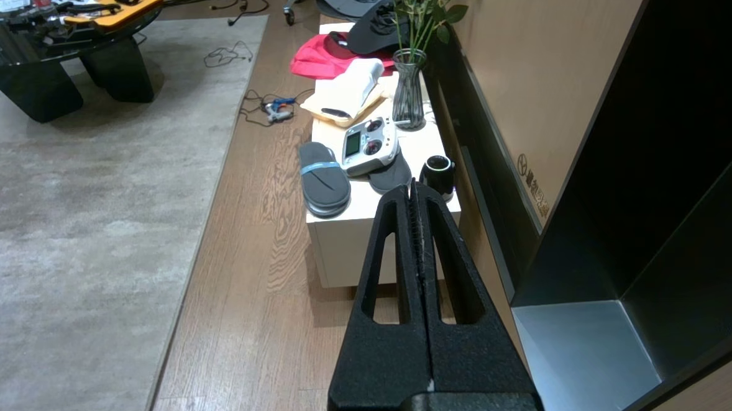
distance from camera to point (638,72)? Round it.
~0.5 meters
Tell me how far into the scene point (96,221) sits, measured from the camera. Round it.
~1.5 meters
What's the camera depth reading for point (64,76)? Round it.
~1.9 meters
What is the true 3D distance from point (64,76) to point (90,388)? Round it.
~1.6 meters
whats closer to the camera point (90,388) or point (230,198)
Point (90,388)
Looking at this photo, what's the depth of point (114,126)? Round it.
~1.9 meters
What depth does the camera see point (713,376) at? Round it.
~0.3 meters
